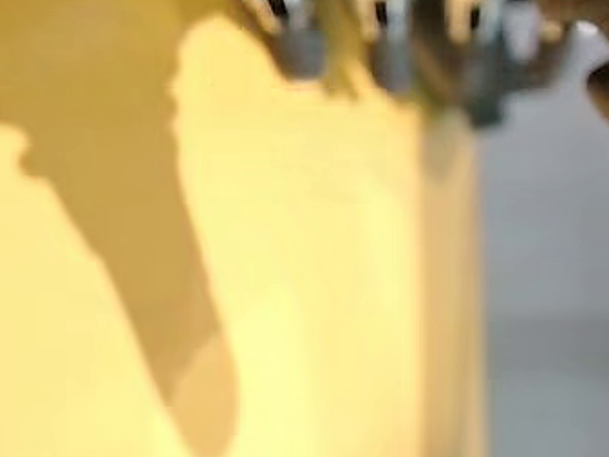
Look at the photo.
measured depth of the surface at (x=152, y=344):
10 cm
the surface at (x=152, y=22) depth estimate:
10 cm
measured depth of the surface at (x=196, y=324):
11 cm
the surface at (x=179, y=111) depth estimate:
11 cm
Distance (the surface at (x=179, y=111), the surface at (x=170, y=4)):
2 cm
distance from camera to the surface at (x=194, y=313):
11 cm
the surface at (x=232, y=11) z-depth:
12 cm
